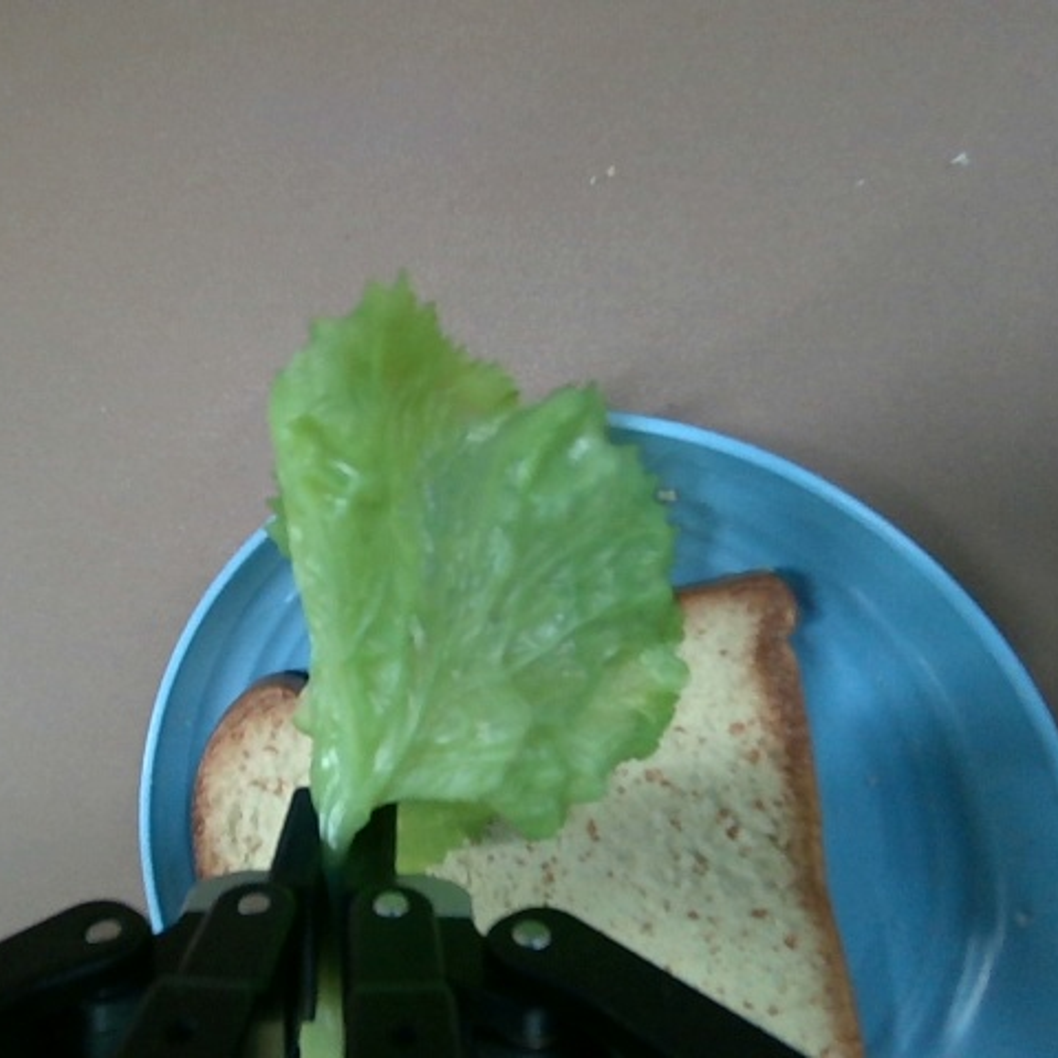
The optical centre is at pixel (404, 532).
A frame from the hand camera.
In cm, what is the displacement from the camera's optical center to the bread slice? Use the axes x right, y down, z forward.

5.8, 6.6, 16.8

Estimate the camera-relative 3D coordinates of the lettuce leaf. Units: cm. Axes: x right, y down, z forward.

1.2, 0.3, 14.0

